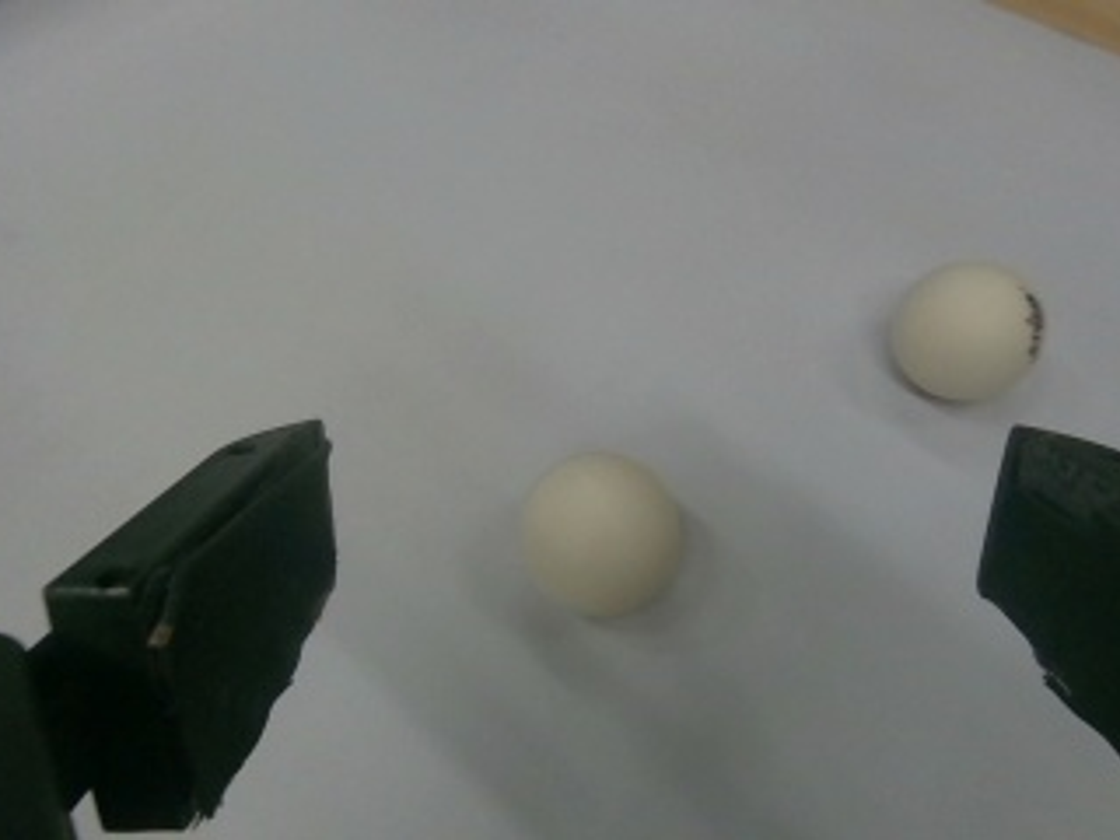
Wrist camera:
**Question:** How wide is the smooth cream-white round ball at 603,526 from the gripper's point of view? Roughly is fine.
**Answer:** 4 cm.

